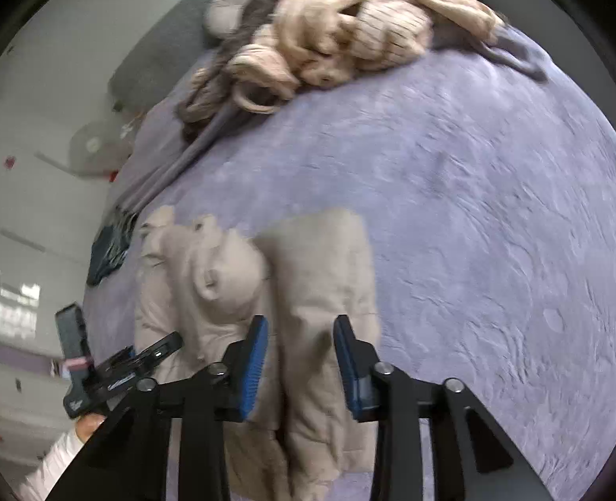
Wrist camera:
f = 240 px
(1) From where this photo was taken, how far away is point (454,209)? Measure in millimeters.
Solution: approximately 203 mm
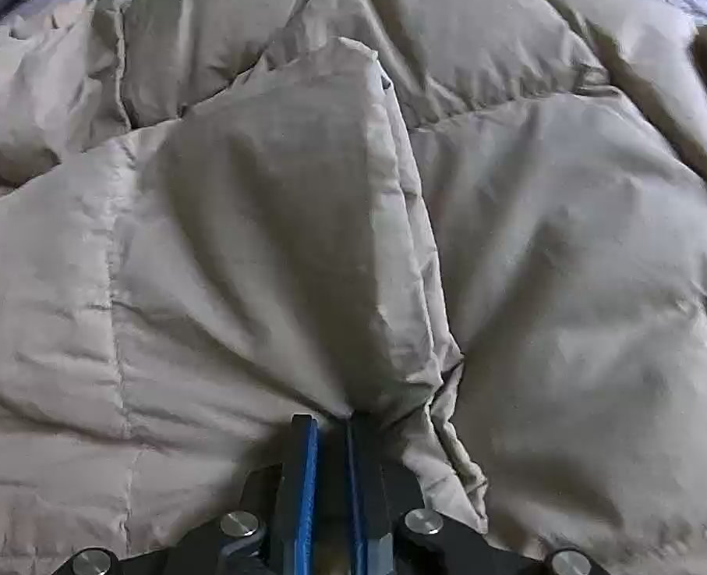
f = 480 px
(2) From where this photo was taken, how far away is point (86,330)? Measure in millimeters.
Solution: approximately 118 mm
